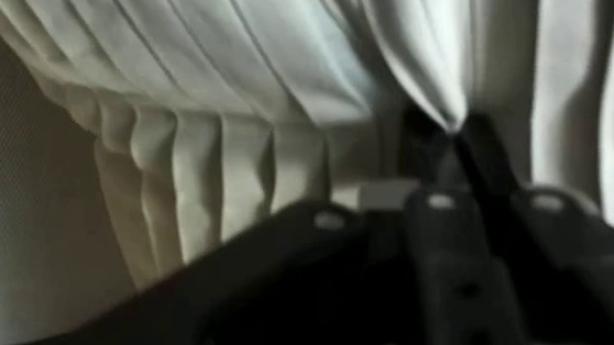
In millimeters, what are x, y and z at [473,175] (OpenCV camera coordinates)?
(30, 0, 145)

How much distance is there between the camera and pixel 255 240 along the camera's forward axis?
0.382 feet

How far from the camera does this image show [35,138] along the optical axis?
301 mm

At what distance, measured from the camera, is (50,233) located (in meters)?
0.333

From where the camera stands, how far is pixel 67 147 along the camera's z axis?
12.08 inches

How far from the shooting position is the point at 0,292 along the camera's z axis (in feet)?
1.152

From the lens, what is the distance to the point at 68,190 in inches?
12.62

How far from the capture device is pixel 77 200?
0.325 metres

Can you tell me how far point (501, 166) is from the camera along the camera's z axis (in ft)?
0.476

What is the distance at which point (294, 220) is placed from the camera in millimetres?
121

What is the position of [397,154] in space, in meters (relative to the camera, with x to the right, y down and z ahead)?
(0.019, -0.004, 0.173)

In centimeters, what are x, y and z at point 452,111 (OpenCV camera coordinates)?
(3.0, -1.3, 16.5)
